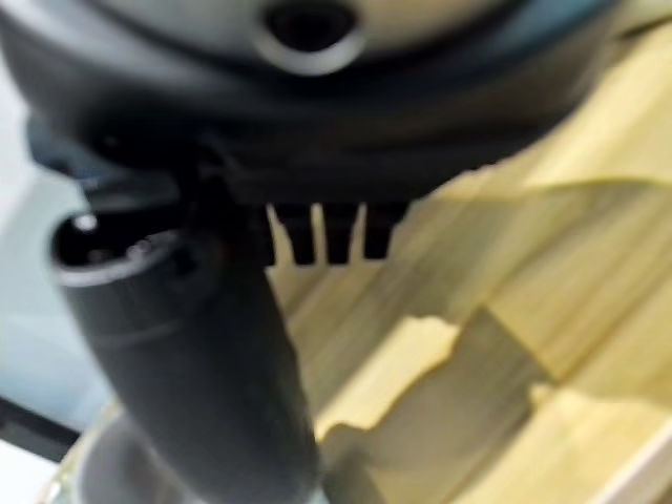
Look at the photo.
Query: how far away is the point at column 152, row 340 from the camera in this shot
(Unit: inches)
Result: 2.0
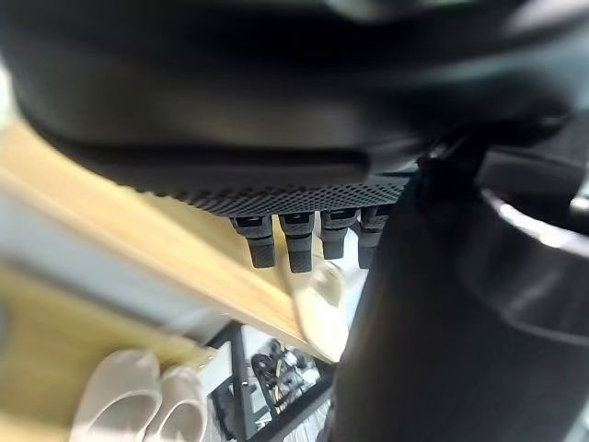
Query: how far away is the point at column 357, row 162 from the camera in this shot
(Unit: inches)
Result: 2.5
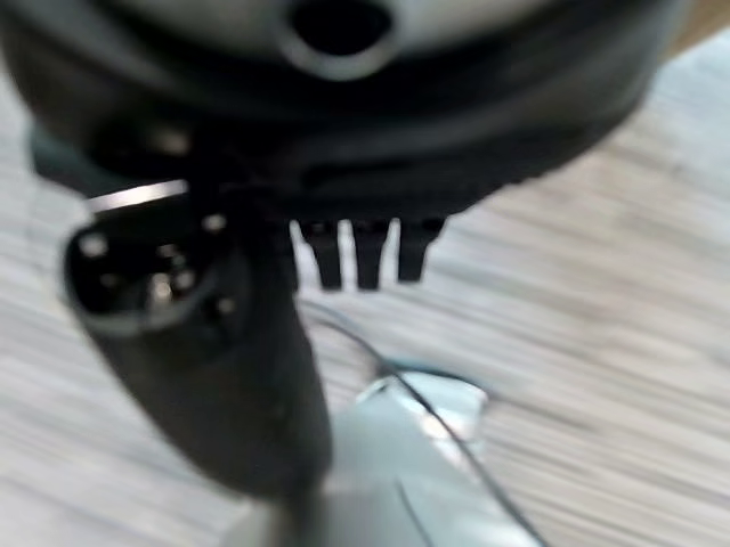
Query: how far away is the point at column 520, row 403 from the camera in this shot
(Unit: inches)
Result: 21.2
